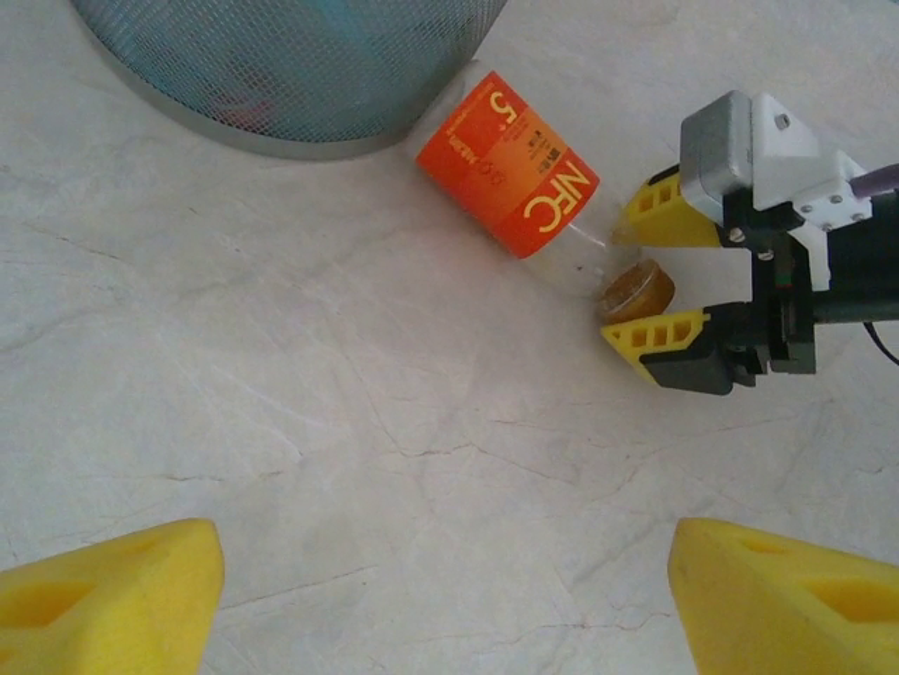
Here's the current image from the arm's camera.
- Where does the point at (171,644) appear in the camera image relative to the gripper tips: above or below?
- below
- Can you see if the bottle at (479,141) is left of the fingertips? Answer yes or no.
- no
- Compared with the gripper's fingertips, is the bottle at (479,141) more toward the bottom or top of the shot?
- top
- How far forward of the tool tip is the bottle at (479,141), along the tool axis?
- 0.199 meters
